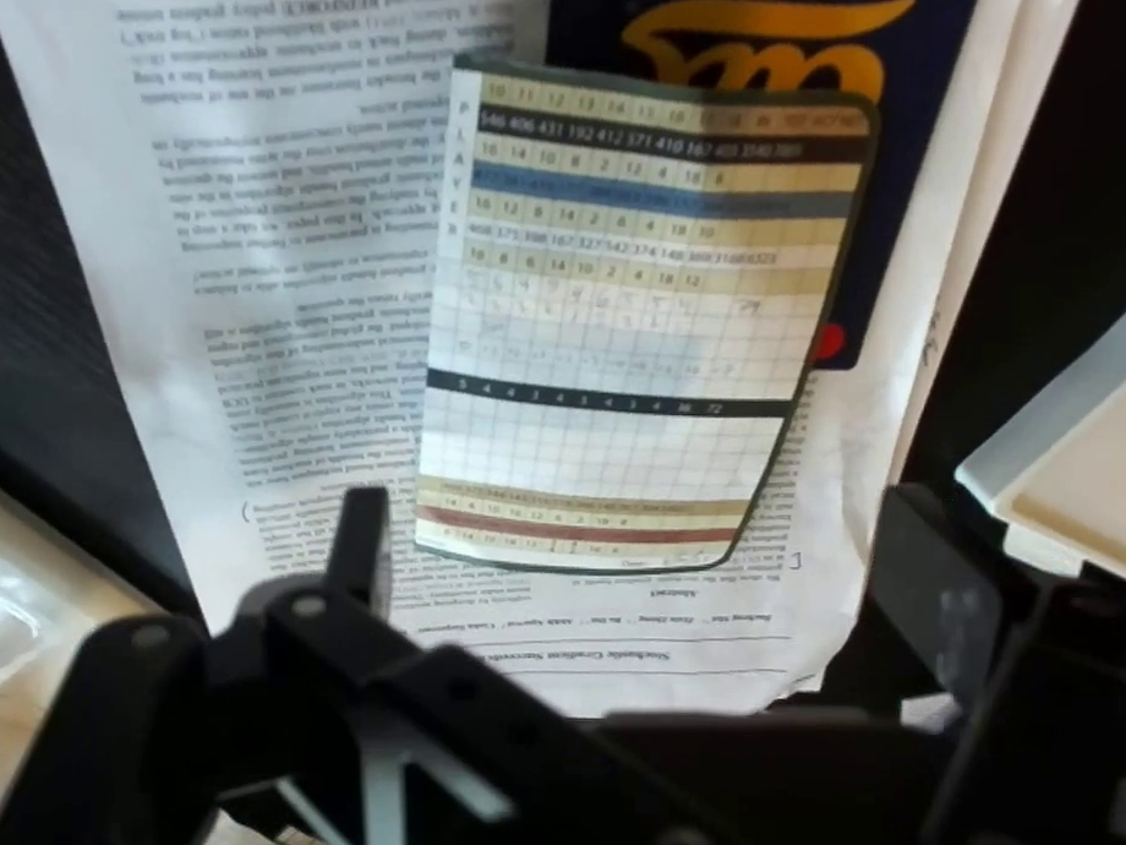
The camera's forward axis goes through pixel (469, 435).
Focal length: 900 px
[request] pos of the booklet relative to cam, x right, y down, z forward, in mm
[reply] 65, -85, 193
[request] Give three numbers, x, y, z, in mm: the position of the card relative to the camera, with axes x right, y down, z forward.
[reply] 40, -23, 231
